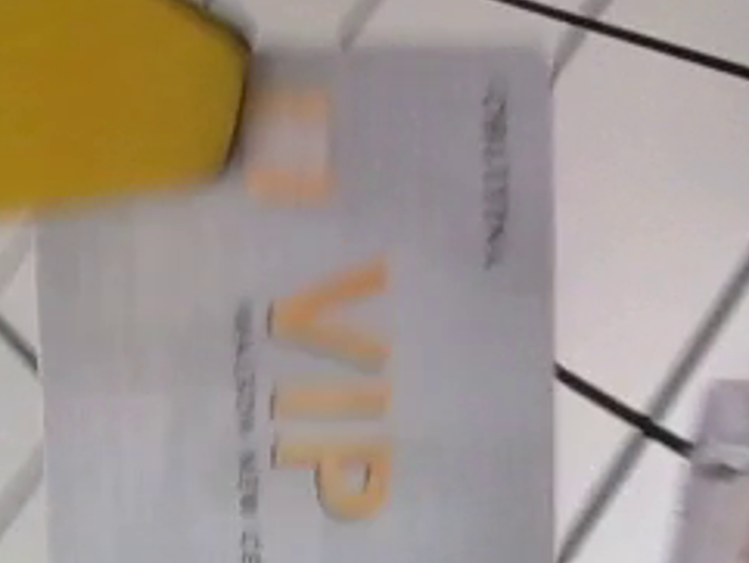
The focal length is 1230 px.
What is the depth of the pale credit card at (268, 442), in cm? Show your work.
Physical span: about 5.3 cm
Edges: (49, 444), (552, 440)
Span in pixels = sqrt((552 - 49)^2 + (444 - 440)^2) = 503 px
Depth = focal length * physical span / span in pixels = 1230 * 5.3 / 503 = 13.0 cm
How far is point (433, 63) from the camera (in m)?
0.13
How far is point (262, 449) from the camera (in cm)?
12.9
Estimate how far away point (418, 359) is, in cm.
12.8
